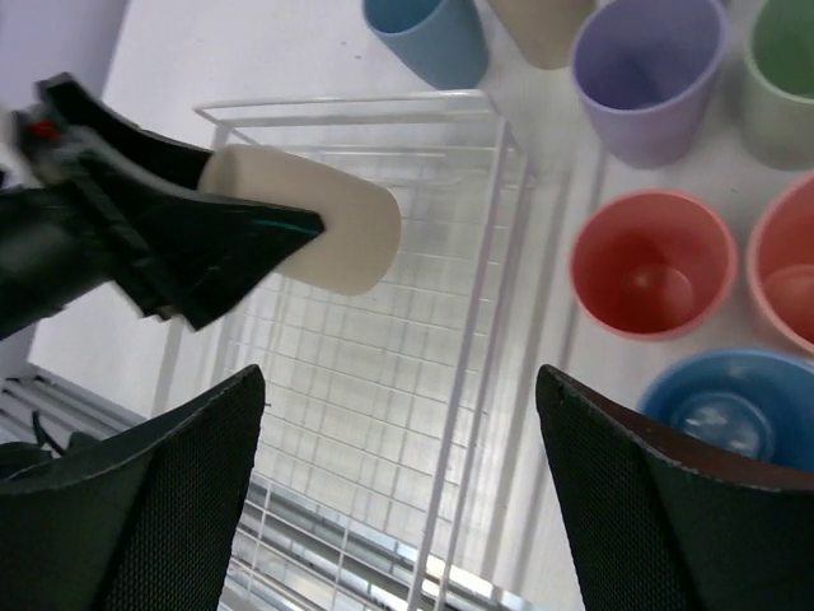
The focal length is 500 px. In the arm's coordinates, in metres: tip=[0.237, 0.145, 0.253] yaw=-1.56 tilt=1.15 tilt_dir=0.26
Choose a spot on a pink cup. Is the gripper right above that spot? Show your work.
Pink cup: pixel (654, 255)
Where the gripper would land: (564, 399)
Error right in the picture ≈ 0.070 m
Error up in the picture ≈ 0.091 m
Picture right, in the arm's axes = (cos(yaw), sin(yaw)) = (cos(-1.56), sin(-1.56)) = (0.011, -1.000)
Picture up, in the arm's axes = (-sin(yaw), cos(yaw)) = (1.000, 0.011)
Move = error right × picture right + error up × picture up = 0.070 × (0.011, -1.000) + 0.091 × (1.000, 0.011) = (0.092, -0.069) m
New position = tip + move = (0.237, 0.145) + (0.092, -0.069) = (0.329, 0.076) m
Length of the move = √(0.092² + (-0.069)²) = 0.115 m
Lined up (within 0.02 m)? 0.115 ≥ 0.02, so no
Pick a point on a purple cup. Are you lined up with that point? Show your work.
Purple cup: pixel (645, 56)
Where the gripper would land: (564, 399)
Error right in the picture ≈ 0.080 m
Error up in the picture ≈ 0.214 m
Picture right, in the arm's axes = (cos(yaw), sin(yaw)) = (cos(-1.56), sin(-1.56)) = (0.011, -1.000)
Picture up, in the arm's axes = (-sin(yaw), cos(yaw)) = (1.000, 0.011)
Move = error right × picture right + error up × picture up = 0.080 × (0.011, -1.000) + 0.214 × (1.000, 0.011) = (0.215, -0.078) m
New position = tip + move = (0.237, 0.145) + (0.215, -0.078) = (0.452, 0.067) m
Length of the move = √(0.215² + (-0.078)²) = 0.229 m
Lined up (within 0.02 m)? 0.229 ≥ 0.02, so no
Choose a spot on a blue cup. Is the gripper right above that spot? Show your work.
Blue cup: pixel (434, 35)
Where the gripper would land: (564, 399)
Error right in the picture ≈ -0.051 m
Error up in the picture ≈ 0.256 m
Picture right, in the arm's axes = (cos(yaw), sin(yaw)) = (cos(-1.56), sin(-1.56)) = (0.011, -1.000)
Picture up, in the arm's axes = (-sin(yaw), cos(yaw)) = (1.000, 0.011)
Move = error right × picture right + error up × picture up = -0.051 × (0.011, -1.000) + 0.256 × (1.000, 0.011) = (0.255, 0.054) m
New position = tip + move = (0.237, 0.145) + (0.255, 0.054) = (0.492, 0.199) m
Length of the move = √(0.255² + 0.054²) = 0.261 m
Lined up (within 0.02 m)? 0.261 ≥ 0.02, so no
